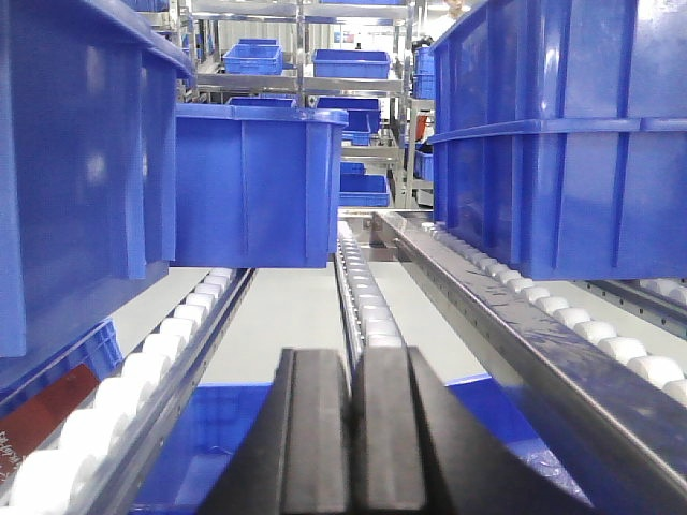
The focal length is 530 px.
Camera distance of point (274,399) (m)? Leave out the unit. 0.095
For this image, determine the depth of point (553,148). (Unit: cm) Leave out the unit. 54.5
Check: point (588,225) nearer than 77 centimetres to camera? yes
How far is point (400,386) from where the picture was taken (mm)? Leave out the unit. 95
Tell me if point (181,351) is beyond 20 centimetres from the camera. yes
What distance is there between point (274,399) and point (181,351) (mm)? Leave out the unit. 291
